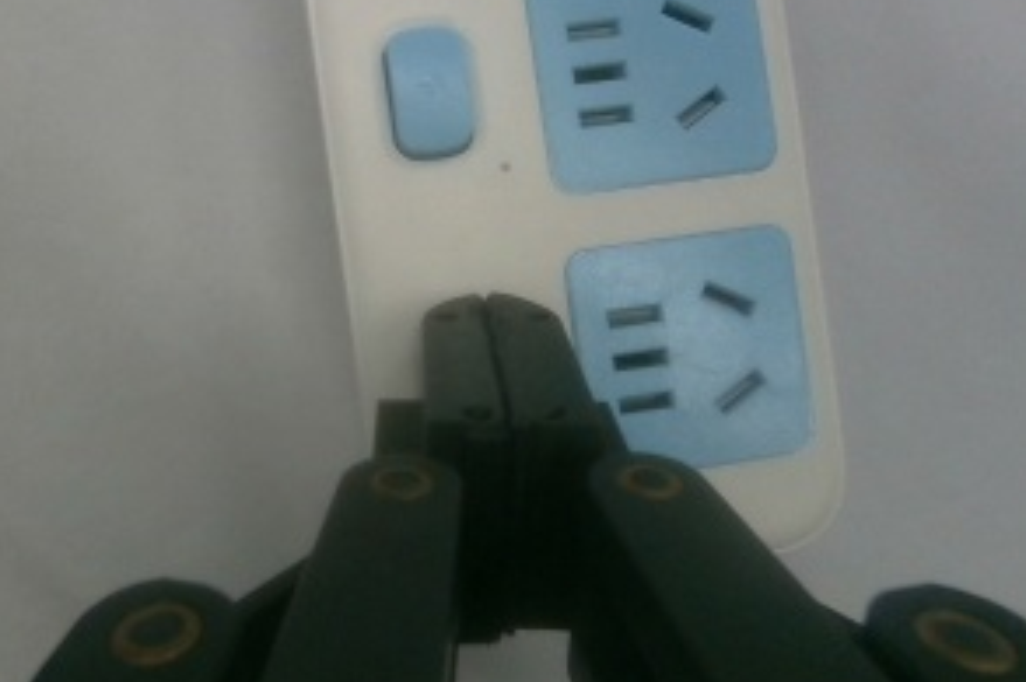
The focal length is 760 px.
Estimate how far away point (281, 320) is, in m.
0.135
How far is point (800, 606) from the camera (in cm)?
5.6
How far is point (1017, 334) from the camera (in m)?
0.144
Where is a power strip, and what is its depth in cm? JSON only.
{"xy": [365, 152], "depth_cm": 10.8}
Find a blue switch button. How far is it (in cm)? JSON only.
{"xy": [428, 92], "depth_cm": 10.7}
